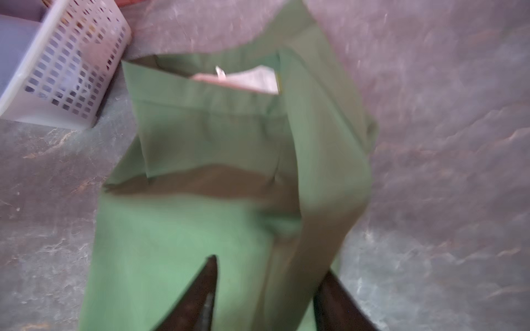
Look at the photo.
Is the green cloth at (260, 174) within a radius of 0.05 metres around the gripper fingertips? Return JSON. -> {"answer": false}
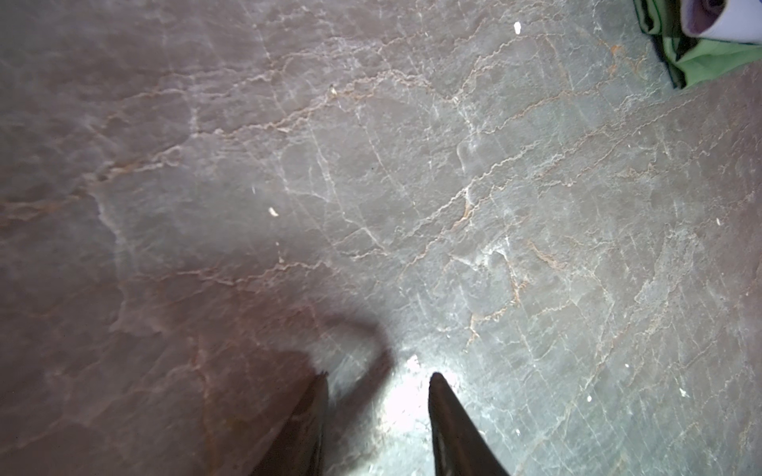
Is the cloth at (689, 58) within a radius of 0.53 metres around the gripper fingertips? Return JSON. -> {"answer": true}
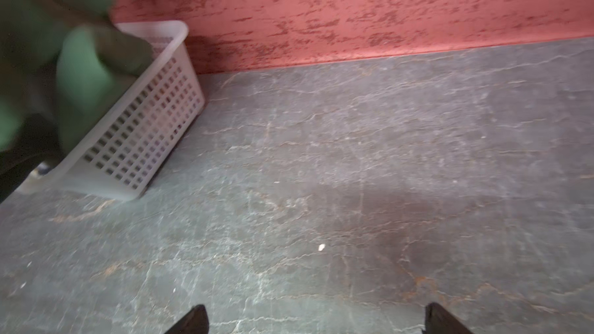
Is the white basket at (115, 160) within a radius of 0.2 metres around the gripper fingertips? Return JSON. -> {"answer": false}
